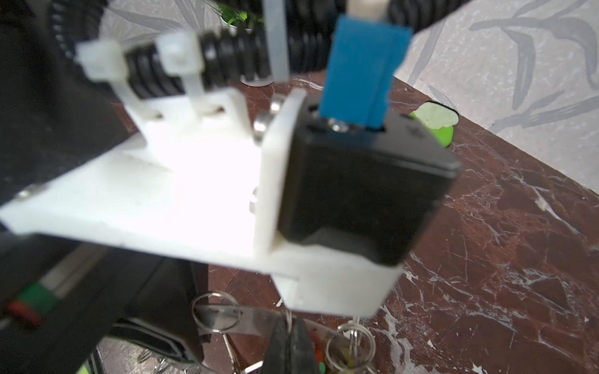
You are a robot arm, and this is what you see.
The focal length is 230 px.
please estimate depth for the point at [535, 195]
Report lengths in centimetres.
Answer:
Its depth is about 41.3 cm.
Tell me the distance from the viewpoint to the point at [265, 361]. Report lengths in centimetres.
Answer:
The depth is 6.7 cm.
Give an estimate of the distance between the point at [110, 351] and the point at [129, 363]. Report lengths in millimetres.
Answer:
approx 26 mm
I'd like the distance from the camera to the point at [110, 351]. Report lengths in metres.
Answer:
About 0.230 m from the camera.
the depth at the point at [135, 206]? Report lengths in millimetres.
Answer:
About 58 mm from the camera.
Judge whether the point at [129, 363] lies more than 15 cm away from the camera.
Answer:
Yes
